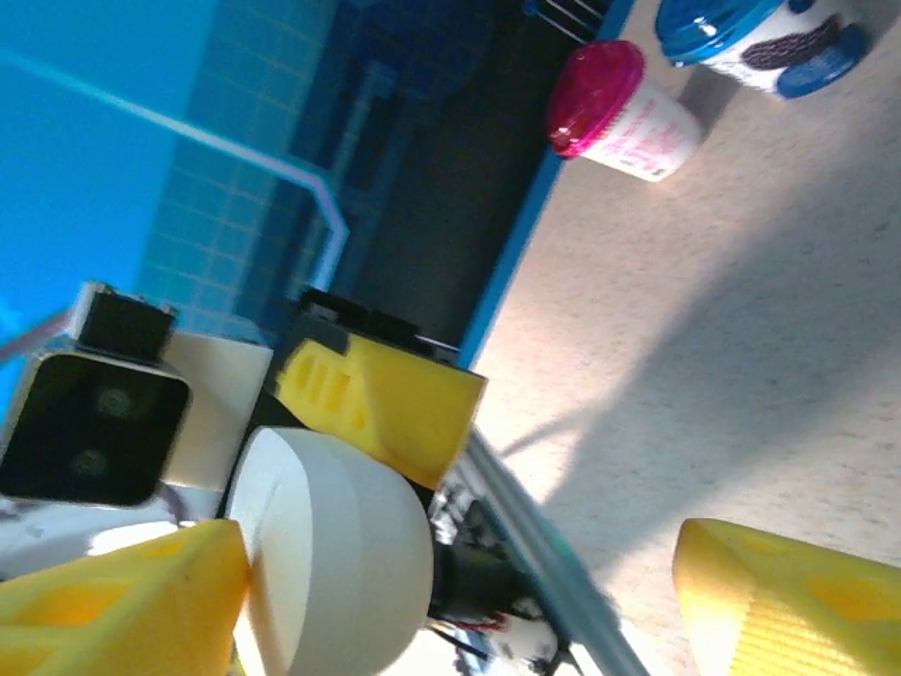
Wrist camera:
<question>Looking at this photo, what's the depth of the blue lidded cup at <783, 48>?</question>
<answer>34.0 cm</answer>
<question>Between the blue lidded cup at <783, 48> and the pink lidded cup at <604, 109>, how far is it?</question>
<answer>12.2 cm</answer>
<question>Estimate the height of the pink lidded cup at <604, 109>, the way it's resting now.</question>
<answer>11.1 cm</answer>
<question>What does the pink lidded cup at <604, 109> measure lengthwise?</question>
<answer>12.7 cm</answer>
